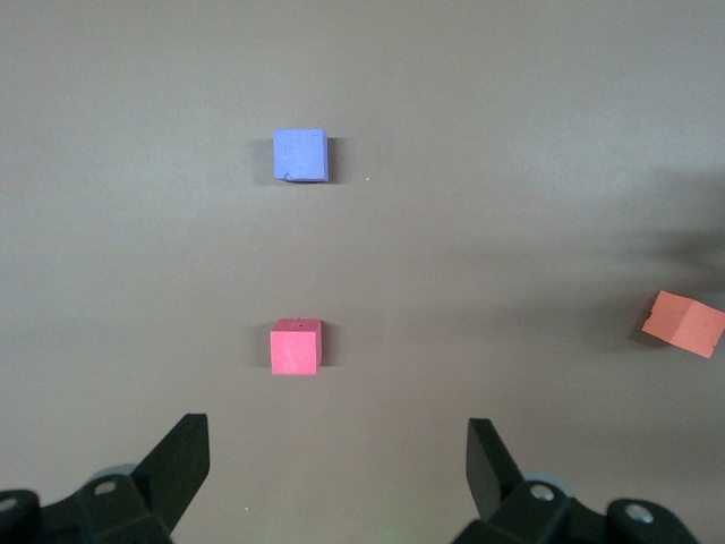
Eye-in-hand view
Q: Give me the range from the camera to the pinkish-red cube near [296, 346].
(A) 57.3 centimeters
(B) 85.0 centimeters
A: A
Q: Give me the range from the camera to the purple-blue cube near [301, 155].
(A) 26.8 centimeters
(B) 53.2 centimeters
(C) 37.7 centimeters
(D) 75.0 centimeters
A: B
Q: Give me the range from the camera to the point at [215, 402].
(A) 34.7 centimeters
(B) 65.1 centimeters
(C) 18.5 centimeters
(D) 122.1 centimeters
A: B
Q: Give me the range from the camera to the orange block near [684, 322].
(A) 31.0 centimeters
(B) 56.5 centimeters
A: B
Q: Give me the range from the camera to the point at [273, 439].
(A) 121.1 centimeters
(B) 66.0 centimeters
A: B
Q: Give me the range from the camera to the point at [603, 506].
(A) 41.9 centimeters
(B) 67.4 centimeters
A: B
